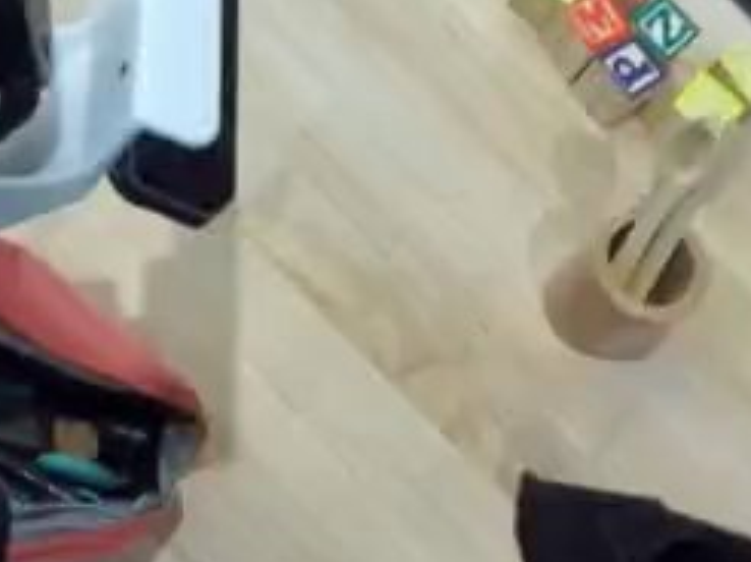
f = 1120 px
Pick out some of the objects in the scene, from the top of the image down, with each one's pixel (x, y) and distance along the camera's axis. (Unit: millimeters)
- wooden letter block: [627, 74]; 578 mm
- yellow block: [706, 99]; 582 mm
- wooden cup: [590, 306]; 533 mm

